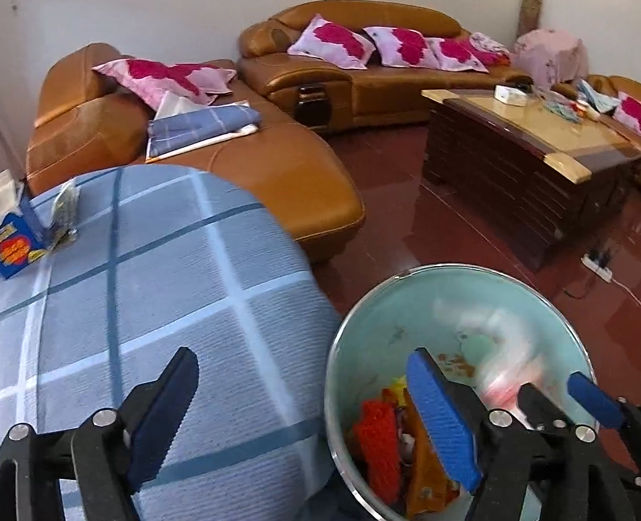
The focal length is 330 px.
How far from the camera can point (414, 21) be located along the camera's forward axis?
2078 millimetres

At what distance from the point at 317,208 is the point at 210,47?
2.018 meters

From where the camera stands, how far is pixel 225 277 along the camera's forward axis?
24.5 centimetres

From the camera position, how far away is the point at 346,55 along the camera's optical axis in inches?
68.86

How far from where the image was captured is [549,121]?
3.670 feet

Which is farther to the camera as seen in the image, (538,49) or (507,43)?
(507,43)

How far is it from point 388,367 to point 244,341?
182mm

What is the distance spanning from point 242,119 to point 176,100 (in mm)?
385

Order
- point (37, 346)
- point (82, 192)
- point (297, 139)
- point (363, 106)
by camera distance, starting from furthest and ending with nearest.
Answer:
point (363, 106) → point (297, 139) → point (82, 192) → point (37, 346)

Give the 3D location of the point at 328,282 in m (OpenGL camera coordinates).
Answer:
(0.027, -0.073, -1.084)

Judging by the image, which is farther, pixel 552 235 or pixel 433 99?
pixel 433 99

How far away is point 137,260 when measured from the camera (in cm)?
27.0

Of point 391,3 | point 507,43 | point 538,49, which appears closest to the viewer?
point 391,3

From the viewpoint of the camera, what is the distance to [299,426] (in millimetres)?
166

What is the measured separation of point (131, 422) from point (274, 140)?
0.977 meters

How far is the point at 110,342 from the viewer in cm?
21.0

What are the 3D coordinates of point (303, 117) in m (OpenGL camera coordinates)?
(-0.085, 0.773, -1.666)

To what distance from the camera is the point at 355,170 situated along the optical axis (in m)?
1.601

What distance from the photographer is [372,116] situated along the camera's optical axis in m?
1.824

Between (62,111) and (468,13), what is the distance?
3692 mm

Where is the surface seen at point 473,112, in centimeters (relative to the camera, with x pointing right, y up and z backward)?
(60.4, 57.6, -109.1)

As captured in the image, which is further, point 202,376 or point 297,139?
point 297,139

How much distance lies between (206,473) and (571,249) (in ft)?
5.144
